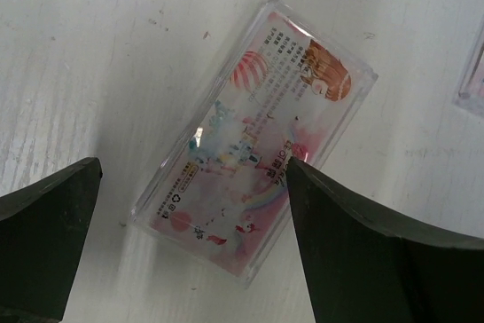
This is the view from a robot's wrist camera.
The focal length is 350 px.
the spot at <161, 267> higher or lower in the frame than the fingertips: lower
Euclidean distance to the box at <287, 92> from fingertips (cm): 5.7
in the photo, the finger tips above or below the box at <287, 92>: below
